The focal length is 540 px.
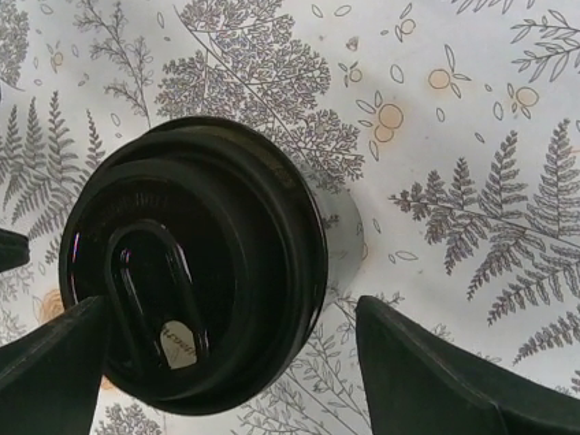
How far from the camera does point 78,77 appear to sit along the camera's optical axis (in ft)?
1.01

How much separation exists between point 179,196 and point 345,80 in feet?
0.41

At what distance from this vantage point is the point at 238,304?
0.463 ft

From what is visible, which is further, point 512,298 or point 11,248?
point 512,298

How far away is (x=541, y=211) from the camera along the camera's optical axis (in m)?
0.22

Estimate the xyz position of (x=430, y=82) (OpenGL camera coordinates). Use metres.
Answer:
(0.058, 0.056, -0.232)

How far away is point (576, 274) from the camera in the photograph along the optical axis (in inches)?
8.42

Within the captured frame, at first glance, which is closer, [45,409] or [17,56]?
[45,409]

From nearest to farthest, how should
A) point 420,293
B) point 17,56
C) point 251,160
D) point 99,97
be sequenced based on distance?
point 251,160, point 420,293, point 99,97, point 17,56

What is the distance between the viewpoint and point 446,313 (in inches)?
9.15

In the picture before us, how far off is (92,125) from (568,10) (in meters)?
0.24

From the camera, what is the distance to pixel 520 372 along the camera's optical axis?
222 mm

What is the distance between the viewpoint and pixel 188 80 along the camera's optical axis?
0.913 feet

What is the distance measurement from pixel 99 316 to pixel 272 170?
6.2 cm

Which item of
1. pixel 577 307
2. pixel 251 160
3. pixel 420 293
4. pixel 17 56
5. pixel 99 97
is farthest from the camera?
pixel 17 56

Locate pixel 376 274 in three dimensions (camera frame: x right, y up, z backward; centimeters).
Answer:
(3.8, -2.5, -24.3)

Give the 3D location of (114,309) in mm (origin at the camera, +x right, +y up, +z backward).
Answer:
(-54, -29, -161)

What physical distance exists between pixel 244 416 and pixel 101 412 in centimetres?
9.9

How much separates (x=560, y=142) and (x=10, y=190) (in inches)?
12.16

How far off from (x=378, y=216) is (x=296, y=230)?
101 mm

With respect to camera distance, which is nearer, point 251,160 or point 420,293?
point 251,160

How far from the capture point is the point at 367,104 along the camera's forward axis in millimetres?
243

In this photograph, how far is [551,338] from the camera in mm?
218
